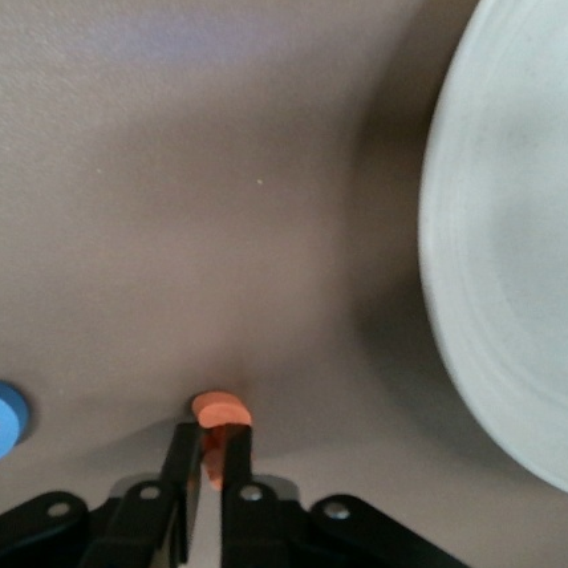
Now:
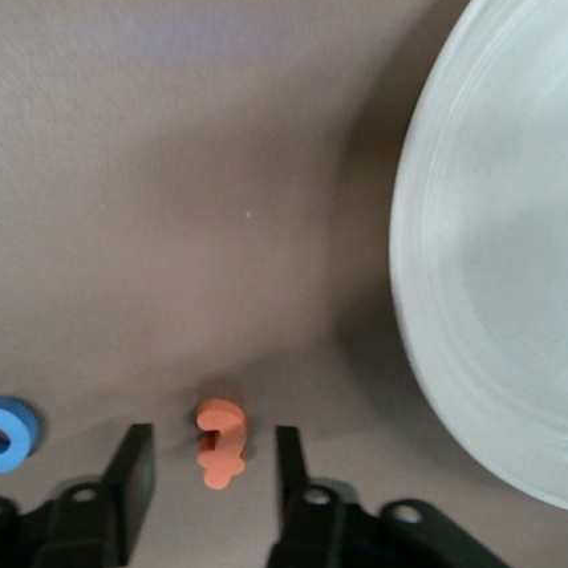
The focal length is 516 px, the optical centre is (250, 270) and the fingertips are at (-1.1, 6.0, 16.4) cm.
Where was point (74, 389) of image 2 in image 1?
[67, 373]
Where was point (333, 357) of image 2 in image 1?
[351, 349]
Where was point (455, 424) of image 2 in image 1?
[483, 412]
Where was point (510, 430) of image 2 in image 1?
[539, 420]
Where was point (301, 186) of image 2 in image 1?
[312, 176]
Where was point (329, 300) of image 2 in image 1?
[347, 288]
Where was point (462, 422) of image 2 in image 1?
[490, 411]
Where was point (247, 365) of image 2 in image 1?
[255, 358]
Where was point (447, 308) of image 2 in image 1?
[475, 288]
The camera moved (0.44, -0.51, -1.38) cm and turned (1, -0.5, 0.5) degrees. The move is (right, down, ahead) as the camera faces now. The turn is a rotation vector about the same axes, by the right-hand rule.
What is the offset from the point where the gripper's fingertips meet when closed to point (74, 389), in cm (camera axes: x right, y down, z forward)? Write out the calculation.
In image 1: (67, 373)
Lens distortion: small
With the camera's turn undone = (67, 373) rotated by (-1, 0.5, -0.5) degrees = (72, 384)
Disparity in y = 384 - 389 = -5 px, too small to triangulate
Estimated depth: about 17.3 cm
Right of the camera = (x - centre x) * depth / focal length = (74 - 250) * 17.3 / 516 = -5.9 cm
Down from the camera = (y - centre y) * depth / focal length = (389 - 270) * 17.3 / 516 = 4.0 cm
Offset = (right, down, depth) - fingertips = (-5.9, 4.0, 17.3) - (-1.1, 6.0, 16.4) = (-4.8, -2.0, 0.9) cm
Between the fingers? no
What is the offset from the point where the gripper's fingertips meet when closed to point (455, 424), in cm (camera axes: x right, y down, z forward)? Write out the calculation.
In image 1: (483, 412)
Lens distortion: small
With the camera's turn undone = (483, 412) rotated by (-1, 0.5, -0.5) degrees = (491, 420)
Disparity in x = 491 - 455 = 36 px
Pixels from centre = 491 - 250 = 241 px
Depth = (focal length * move right - pixels from centre * move ahead) / disparity = (516 * 0.44 - 241 * (-1.38)) / 36 = (227.04 - (-332.58)) / 36 = 559.62 / 36 = 15.5 cm
Right of the camera = (x - centre x) * depth / focal length = (455 - 250) * 15.5 / 516 = 6.2 cm
Down from the camera = (y - centre y) * depth / focal length = (424 - 270) * 15.5 / 516 = 4.6 cm
Offset = (right, down, depth) - fingertips = (6.2, 4.6, 15.5) - (-1.1, 6.0, 16.4) = (7.3, -1.4, -0.9) cm
Between the fingers? no
